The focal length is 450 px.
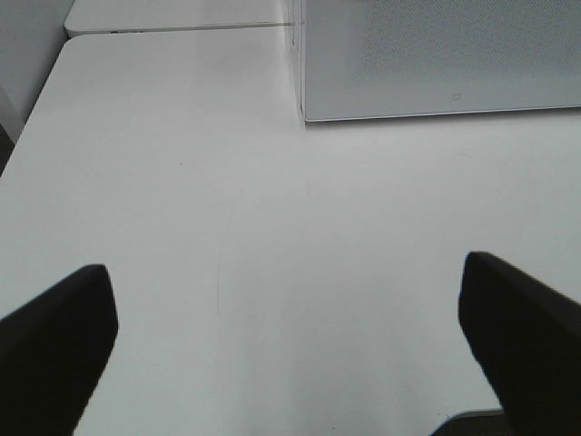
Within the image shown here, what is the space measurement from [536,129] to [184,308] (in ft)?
1.466

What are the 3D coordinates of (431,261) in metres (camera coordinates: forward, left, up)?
(0.424, -0.135, -0.059)

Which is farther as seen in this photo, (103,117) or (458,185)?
(103,117)

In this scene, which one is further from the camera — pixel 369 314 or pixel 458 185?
pixel 458 185

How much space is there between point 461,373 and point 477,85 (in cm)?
31.4

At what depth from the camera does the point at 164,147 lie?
20.91 inches

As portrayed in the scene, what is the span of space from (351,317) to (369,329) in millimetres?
17

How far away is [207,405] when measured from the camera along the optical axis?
1.134ft

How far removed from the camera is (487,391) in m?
0.348

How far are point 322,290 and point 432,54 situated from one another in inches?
10.71

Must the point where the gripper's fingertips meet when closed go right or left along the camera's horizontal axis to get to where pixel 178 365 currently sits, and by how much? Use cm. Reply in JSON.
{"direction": "left", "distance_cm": 8.9}

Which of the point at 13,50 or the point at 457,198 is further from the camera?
the point at 13,50

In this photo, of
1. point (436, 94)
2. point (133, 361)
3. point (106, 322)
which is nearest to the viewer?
point (106, 322)

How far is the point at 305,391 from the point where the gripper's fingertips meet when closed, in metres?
0.259

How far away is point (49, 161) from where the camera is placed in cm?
52.1

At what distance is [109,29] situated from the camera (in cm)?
70.2

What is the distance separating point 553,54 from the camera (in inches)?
18.99

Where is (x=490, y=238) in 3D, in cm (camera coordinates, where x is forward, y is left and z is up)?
(43.9, -19.6, -3.9)

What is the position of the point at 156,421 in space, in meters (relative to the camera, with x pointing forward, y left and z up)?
(0.339, 0.099, -0.168)

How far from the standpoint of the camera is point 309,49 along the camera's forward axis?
457 millimetres

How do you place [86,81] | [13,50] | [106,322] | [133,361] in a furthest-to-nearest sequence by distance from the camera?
[86,81] → [13,50] → [133,361] → [106,322]

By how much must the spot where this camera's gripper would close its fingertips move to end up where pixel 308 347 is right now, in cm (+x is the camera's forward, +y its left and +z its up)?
(25.2, -1.6, -9.2)

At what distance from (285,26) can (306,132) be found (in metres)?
0.245

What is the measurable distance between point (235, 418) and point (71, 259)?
0.725 ft

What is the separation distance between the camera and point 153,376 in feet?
1.183

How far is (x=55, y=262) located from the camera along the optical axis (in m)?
0.431

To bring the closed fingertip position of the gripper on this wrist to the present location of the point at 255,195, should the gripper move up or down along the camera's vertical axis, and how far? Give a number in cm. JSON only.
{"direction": "up", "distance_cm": 3.4}
